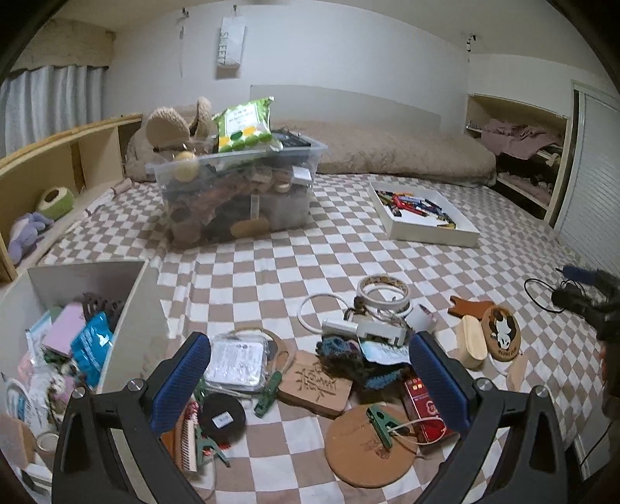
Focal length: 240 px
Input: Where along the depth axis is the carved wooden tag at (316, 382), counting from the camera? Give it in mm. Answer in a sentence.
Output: From the lens, the carved wooden tag at (316, 382) is about 235mm away.
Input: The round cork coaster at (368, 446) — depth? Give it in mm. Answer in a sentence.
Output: The distance between the lens and the round cork coaster at (368, 446) is 178mm.
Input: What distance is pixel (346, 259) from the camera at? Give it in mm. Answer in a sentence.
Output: From where the picture was taken, pixel (346, 259) is about 460mm away.
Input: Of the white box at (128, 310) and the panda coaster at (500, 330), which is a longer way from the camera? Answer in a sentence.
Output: Comparing how far the white box at (128, 310) and the panda coaster at (500, 330) are from the camera, the farther is the panda coaster.
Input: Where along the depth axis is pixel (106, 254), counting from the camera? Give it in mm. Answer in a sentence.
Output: The depth at pixel (106, 254) is 400mm.
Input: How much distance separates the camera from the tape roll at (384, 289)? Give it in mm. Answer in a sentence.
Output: The distance from the camera to the tape roll at (384, 289) is 390mm.
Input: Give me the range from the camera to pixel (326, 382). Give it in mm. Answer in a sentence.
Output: Measured from the camera, pixel (326, 382) is 237mm away.
